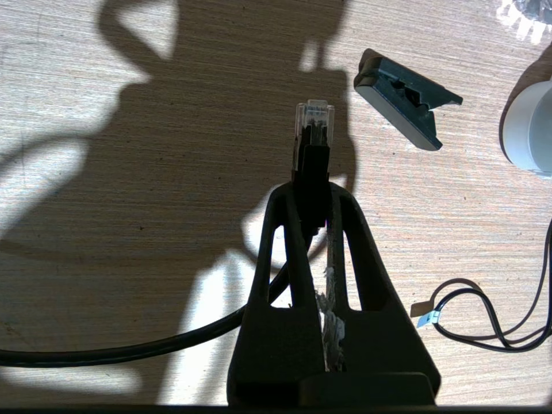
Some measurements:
Estimate how far from the lens the spot at <522, 171> is. Report lengths in inches. The camera sees the spot at <522, 171> at a depth of 9.0 inches.
Estimate the distance between the camera and the spot at <218, 94>. Report lengths in inches. Judging by eye, the spot at <218, 94> is 7.1 inches from the camera.
camera to the spot at <242, 169> distance pls
Report lengths in inches. The camera is separated from the spot at <242, 169> by 7.5 inches.
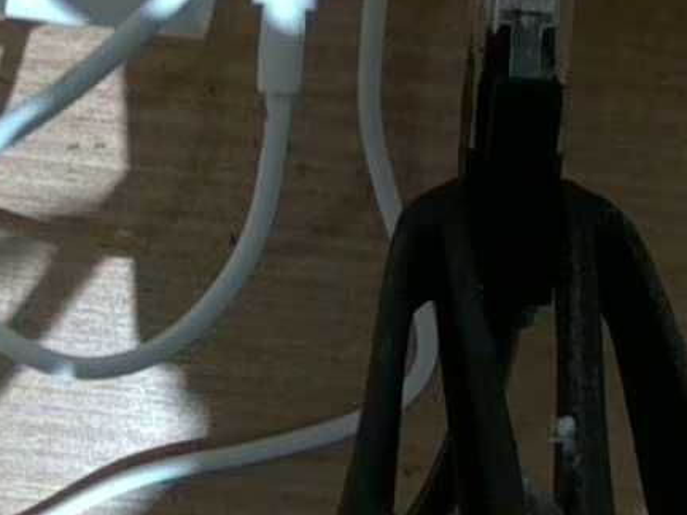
Estimate how far from the lens the spot at <239, 174> is. Report lengths in inches. The camera sees the spot at <239, 174> at a depth of 5.8 inches.
Estimate the distance between the camera and the spot at <333, 0>. Report lengths in inches. Judging by eye, the spot at <333, 0> is 5.6 inches from the camera.
camera to the spot at <609, 134> distance pls
Report lengths in inches. The camera is separated from the spot at <609, 134> by 5.6 inches.
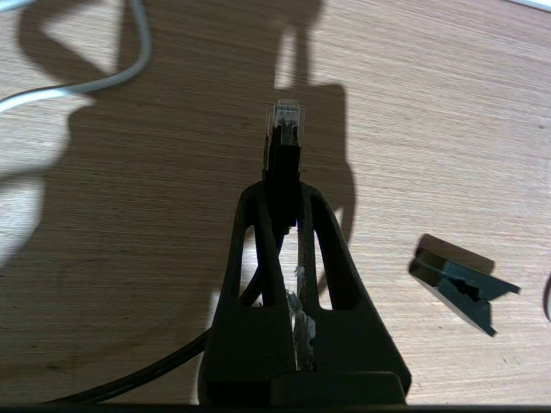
Estimate how far from the lens the spot at <425, 38> is. Report lengths in inches. The camera sees the spot at <425, 38> at a depth of 6.6 inches.
Estimate the distance between the camera and the spot at <253, 327>. Report lengths in inches. Judging by eye, the spot at <253, 327> is 3.1 inches from the camera.
camera to the spot at <110, 230> distance pls
Report lengths in inches. The camera is separated from the spot at <110, 230> by 5.6 inches.
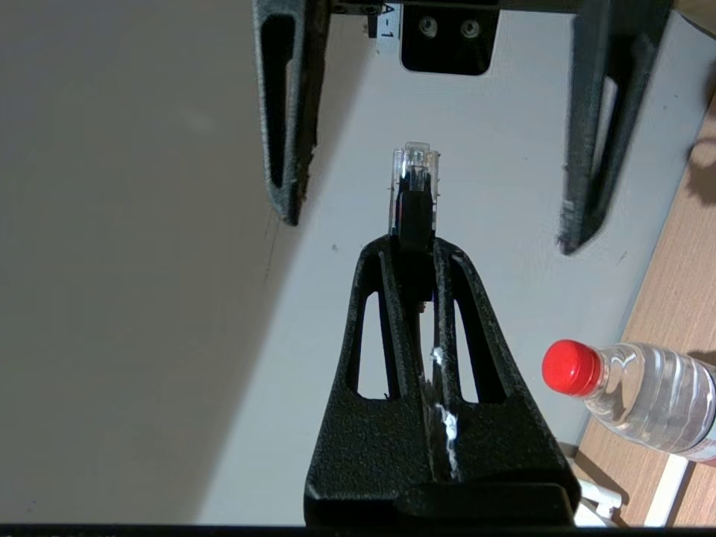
Estimate how far from the lens the spot at <185, 186> is. Report lengths in inches. The camera sees the spot at <185, 186> at a depth of 17.5 inches.
Estimate the distance between the camera and the spot at <308, 430>. Report lengths in inches. Judging by eye, the spot at <308, 430> is 18.7 inches from the camera.
camera to the spot at <169, 436> distance pls
Report lengths in inches. The camera is separated from the spot at <169, 436> by 18.1 inches.
